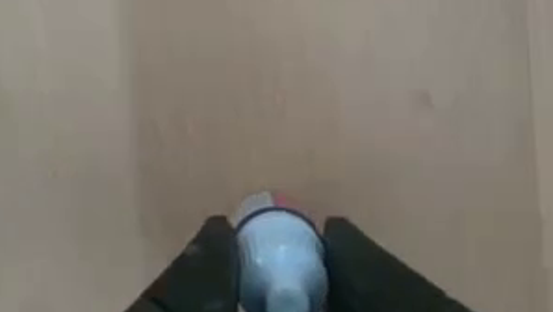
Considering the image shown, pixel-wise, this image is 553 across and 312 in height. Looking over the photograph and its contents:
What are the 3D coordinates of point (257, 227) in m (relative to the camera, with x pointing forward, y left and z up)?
(0.101, 0.004, -0.012)

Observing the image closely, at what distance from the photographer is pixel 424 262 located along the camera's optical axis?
0.149 metres

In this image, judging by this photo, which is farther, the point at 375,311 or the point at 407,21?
the point at 407,21

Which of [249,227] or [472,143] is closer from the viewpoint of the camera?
[249,227]

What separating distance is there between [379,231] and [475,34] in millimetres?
52

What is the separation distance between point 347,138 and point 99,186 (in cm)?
6.2

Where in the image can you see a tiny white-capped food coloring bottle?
(277, 264)

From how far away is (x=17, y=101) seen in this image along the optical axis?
0.144 m

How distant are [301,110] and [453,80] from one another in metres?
0.037

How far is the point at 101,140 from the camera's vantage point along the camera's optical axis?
0.477 feet

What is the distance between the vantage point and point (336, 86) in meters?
0.146

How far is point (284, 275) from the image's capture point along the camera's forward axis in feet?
0.302

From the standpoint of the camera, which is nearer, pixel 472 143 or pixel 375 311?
pixel 375 311

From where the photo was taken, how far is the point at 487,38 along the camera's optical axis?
146 millimetres

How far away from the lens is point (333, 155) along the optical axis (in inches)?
5.78

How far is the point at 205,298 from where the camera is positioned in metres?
0.075

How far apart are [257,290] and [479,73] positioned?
84 mm

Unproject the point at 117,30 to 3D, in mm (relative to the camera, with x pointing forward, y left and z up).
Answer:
(144, 39, 31)
